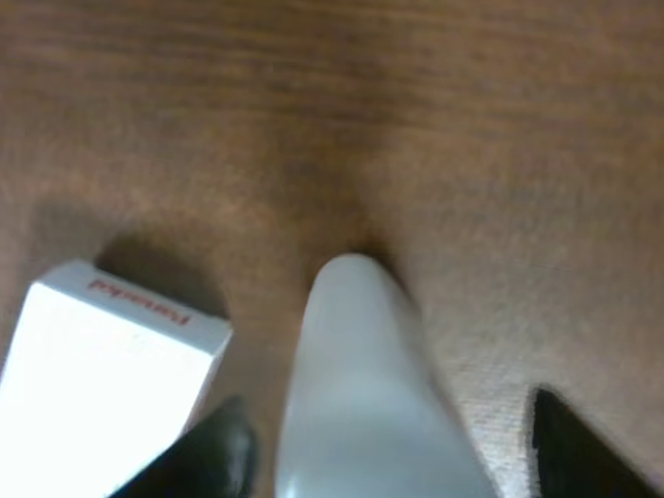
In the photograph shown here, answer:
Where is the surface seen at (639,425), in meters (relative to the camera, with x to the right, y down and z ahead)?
(0.104, 0.060, 0.164)

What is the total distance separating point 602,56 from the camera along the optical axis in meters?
0.141

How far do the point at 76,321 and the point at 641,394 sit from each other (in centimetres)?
17.6

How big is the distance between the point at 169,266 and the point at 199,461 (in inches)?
3.91

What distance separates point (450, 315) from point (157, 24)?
12.5cm

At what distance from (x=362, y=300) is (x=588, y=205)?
77 millimetres

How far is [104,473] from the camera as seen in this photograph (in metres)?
0.150

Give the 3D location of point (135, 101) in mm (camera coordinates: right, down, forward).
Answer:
(-58, -44, 153)

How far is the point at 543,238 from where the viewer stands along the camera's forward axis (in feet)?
0.501

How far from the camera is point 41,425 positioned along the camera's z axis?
148mm

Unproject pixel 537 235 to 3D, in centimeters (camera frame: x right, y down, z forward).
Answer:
(6.4, -0.4, 15.3)

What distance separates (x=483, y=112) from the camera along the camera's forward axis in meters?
0.146

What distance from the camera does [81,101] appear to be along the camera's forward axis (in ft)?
0.505

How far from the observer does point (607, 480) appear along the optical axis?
6.1cm

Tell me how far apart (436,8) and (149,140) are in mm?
94

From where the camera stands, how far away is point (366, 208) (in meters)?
0.155

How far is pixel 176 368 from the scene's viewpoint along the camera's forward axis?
14.2 cm
